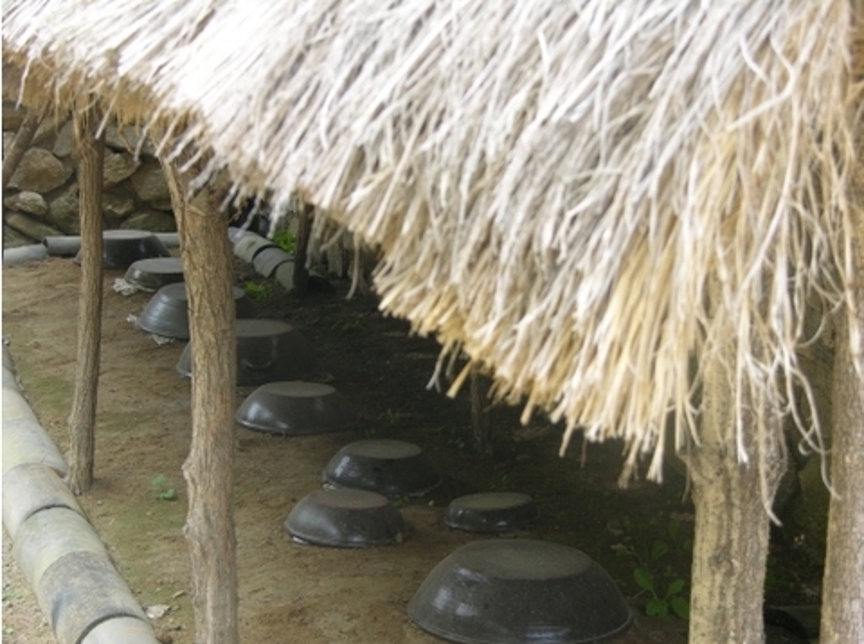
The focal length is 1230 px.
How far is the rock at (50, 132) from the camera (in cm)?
1020.3
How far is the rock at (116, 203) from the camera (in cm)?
1075.0
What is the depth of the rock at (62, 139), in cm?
1028.9
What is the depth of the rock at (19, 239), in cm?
1043.0
